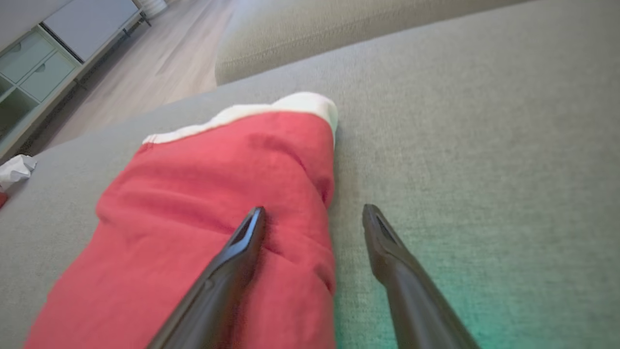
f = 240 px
(1) What's the 3D distance point (502, 201) to point (525, 271)? (in m) Roughly is fine.
Solution: 0.03
(2) Depth-wise, point (141, 94) or point (525, 271): which comes first?
Solution: point (525, 271)
(3) What's the distance to point (193, 43) from the camera position? (in m) Roughly is fine.
Solution: 1.58
(4) Tell me the distance from the camera to point (502, 201). (in m) Roughly is fine.
Solution: 0.10
